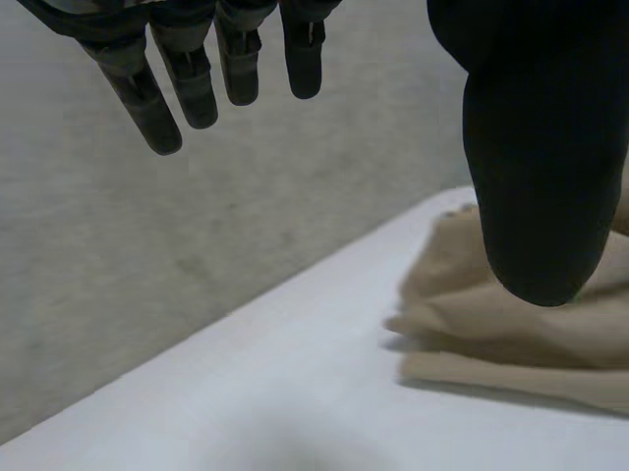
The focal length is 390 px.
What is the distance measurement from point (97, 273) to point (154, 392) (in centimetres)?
19.8

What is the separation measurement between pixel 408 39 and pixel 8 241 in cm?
86.1

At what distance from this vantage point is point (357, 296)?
568mm

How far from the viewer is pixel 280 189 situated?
0.72m

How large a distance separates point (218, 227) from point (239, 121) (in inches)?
7.51

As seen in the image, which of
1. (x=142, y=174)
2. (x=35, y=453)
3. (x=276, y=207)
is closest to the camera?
(x=35, y=453)

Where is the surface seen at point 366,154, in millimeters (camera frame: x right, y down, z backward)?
(108, -180, -823)

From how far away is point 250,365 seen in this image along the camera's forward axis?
0.49 metres

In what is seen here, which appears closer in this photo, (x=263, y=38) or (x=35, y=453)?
(x=35, y=453)

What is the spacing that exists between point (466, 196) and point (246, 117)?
487mm

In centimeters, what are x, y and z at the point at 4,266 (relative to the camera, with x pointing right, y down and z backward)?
(-41.6, 3.7, -51.1)

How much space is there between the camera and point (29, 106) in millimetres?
524

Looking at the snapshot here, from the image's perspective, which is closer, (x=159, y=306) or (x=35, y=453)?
(x=35, y=453)

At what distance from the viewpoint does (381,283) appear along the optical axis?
59.1 centimetres

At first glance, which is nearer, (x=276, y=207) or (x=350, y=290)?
(x=350, y=290)

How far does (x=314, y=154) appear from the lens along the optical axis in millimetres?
757

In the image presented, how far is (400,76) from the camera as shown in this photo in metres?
0.87

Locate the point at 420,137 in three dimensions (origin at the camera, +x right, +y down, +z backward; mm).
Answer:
(246, -238, -905)

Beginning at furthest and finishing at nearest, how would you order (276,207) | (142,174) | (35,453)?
(276,207) > (142,174) > (35,453)

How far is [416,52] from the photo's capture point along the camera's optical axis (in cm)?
89.4

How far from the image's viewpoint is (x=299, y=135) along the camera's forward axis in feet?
2.42

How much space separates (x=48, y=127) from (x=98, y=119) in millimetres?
65

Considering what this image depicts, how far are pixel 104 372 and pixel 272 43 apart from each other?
0.62 meters
